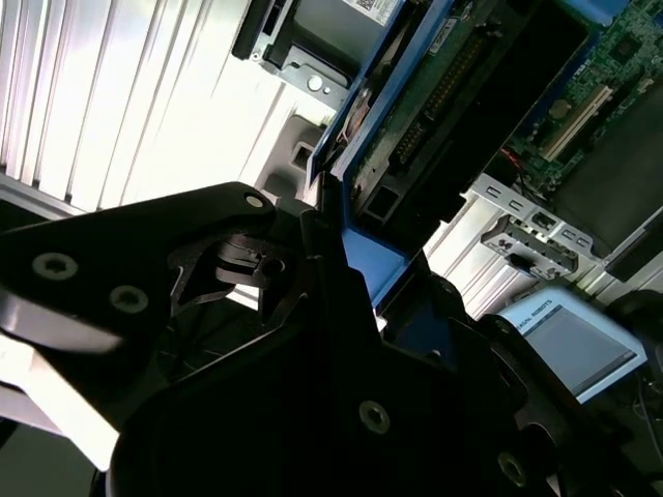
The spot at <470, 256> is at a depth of 21.3 inches.
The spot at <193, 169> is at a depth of 19.3 inches.
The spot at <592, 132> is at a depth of 16.9 inches.
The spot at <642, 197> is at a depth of 13.3 inches.
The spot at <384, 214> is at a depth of 5.2 inches.
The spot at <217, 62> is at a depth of 16.8 inches.
